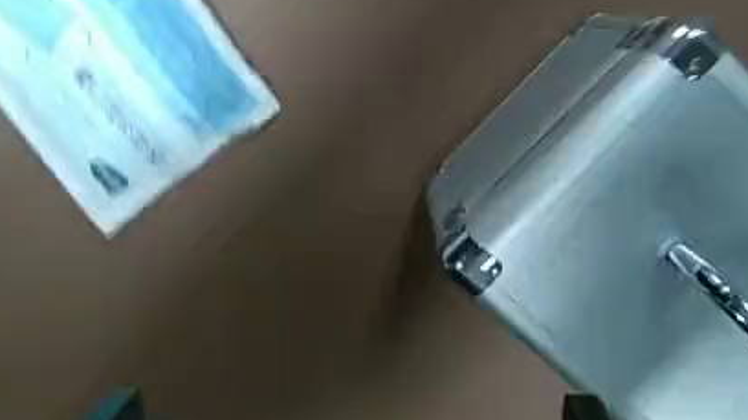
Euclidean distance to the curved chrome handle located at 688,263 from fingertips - 214 millimetres
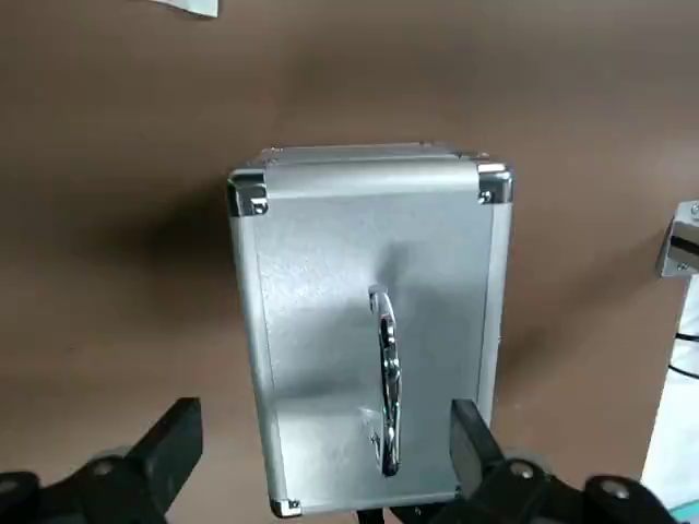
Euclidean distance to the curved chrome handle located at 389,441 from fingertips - 96 millimetres
